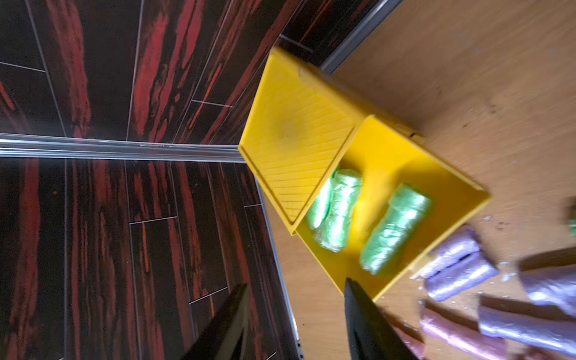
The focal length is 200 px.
Input: camera to pixel <194, 302> distance pls
Use inches.
Output: 21.7
Input: Which sits closer to the camera, pixel <431, 213> or pixel <93, 276>, in this frame?
Output: pixel <431, 213>
Input: Now determine: pixel <275, 343> or pixel <274, 118>, which is farther from the camera?
Output: pixel <275, 343>
Input: What distance separates pixel <81, 328> from the camera? Use inches.
Output: 16.4
